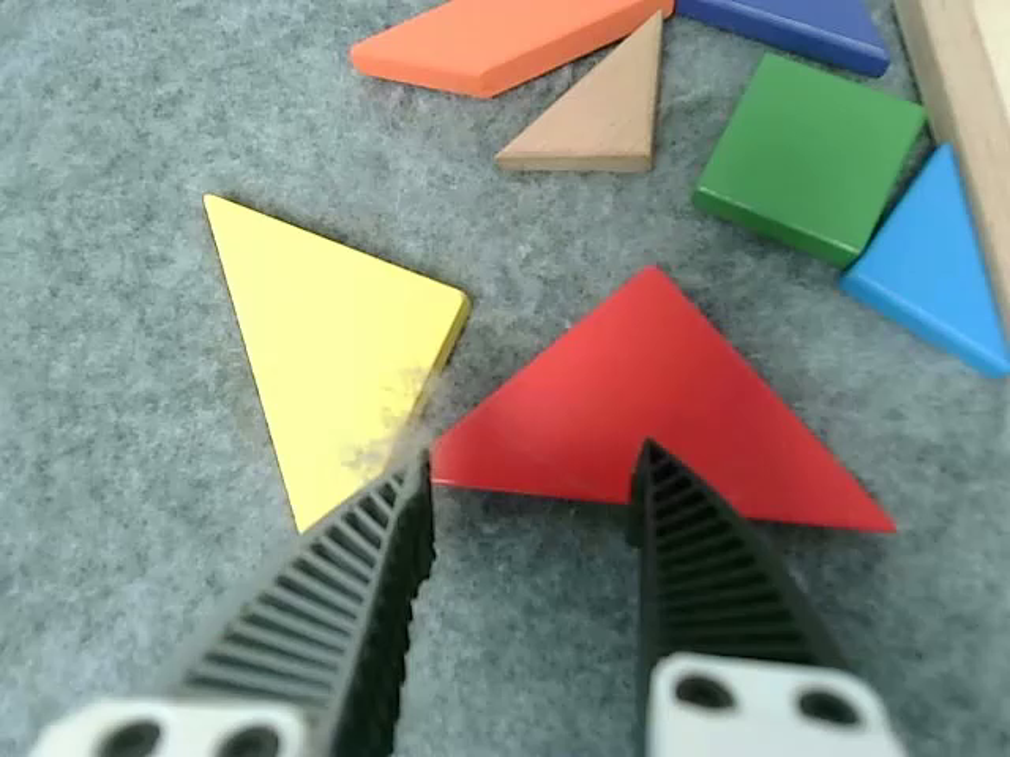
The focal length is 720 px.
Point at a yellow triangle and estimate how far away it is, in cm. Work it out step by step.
Location: (333, 355)
Edges: (249, 364), (467, 302)
Size in pixels = √((467 − 249)² + (364 − 302)²) = 227 px
Physical size ≈ 4.4 cm
Distance from the camera = focal length × physical size / size in pixels = 720 × 4.4 / 227 = 14.0 cm
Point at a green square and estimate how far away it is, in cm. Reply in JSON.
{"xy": [808, 156], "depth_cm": 13.2}
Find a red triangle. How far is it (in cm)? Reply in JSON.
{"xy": [646, 401], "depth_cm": 13.1}
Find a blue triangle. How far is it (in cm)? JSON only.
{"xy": [933, 261], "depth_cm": 13.0}
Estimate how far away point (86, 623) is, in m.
0.138
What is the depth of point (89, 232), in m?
0.152
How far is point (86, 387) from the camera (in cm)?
14.6
